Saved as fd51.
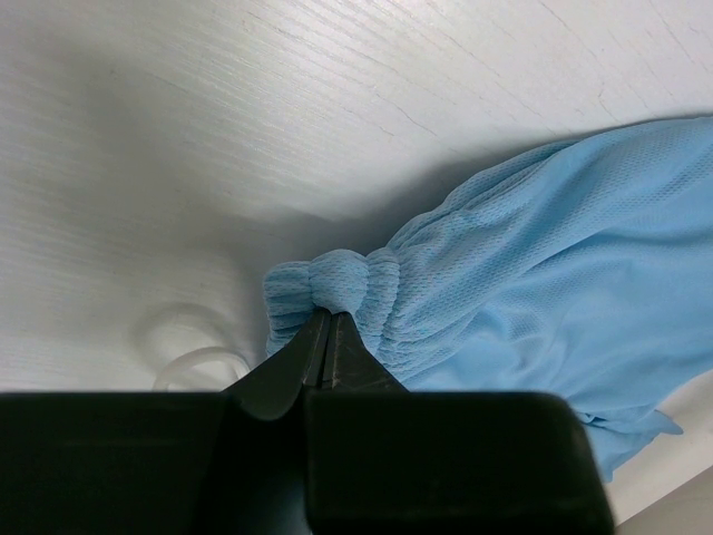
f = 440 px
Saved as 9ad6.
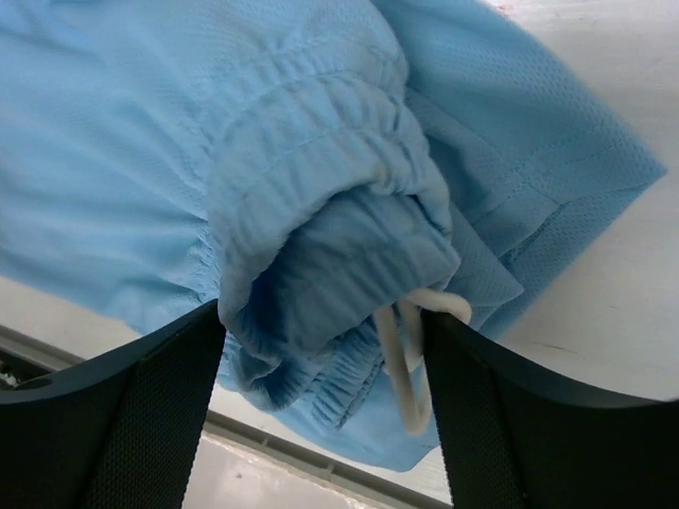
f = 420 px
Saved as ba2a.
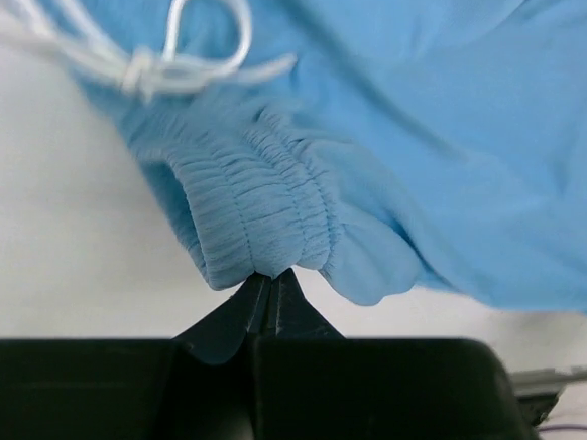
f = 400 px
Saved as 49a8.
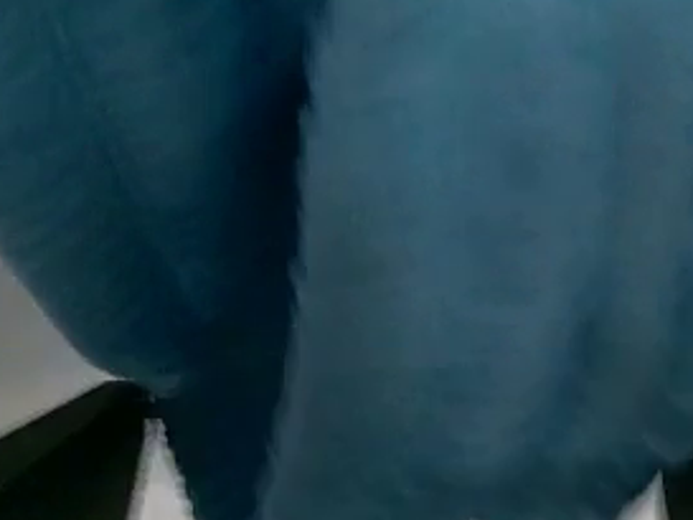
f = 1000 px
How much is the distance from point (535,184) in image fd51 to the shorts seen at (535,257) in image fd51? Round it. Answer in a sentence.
The direct distance between point (535,184) in image fd51 and the shorts seen at (535,257) in image fd51 works out to 3 centimetres.

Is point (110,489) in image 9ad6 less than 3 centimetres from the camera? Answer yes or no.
No

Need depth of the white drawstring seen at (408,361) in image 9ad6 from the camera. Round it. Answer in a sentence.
The camera's distance to the white drawstring seen at (408,361) in image 9ad6 comes out to 13 centimetres.

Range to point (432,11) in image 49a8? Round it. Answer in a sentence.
Point (432,11) in image 49a8 is at a depth of 10 centimetres.

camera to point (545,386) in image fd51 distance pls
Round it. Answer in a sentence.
Point (545,386) in image fd51 is at a depth of 29 centimetres.

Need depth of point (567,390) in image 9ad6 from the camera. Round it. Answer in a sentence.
Point (567,390) in image 9ad6 sits 7 centimetres from the camera.

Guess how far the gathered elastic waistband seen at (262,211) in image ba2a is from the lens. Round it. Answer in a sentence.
Seen from the camera, the gathered elastic waistband seen at (262,211) in image ba2a lies at a depth of 15 centimetres.

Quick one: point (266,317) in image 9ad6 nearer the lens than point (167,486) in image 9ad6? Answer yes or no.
No

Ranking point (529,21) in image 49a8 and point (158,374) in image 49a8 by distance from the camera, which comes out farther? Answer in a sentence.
Between point (529,21) in image 49a8 and point (158,374) in image 49a8, the greater distance from the camera belongs to point (158,374) in image 49a8.

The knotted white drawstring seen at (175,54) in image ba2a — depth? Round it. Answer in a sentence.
The camera sees the knotted white drawstring seen at (175,54) in image ba2a at a depth of 22 centimetres.

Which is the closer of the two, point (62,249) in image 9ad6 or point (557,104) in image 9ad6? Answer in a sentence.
Point (62,249) in image 9ad6 and point (557,104) in image 9ad6 differ in depth, and the closer of them is point (557,104) in image 9ad6.

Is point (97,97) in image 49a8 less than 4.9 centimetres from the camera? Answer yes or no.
No

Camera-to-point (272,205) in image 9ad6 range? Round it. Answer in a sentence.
The depth of point (272,205) in image 9ad6 is 11 centimetres.

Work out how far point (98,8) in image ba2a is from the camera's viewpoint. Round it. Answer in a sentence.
The z-distance from the camera to point (98,8) in image ba2a is 20 centimetres.

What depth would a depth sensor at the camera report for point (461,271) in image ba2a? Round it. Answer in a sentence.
The estimated depth of point (461,271) in image ba2a from the camera is 35 centimetres.

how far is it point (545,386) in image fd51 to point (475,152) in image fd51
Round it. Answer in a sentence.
Point (545,386) in image fd51 and point (475,152) in image fd51 are 18 centimetres apart.

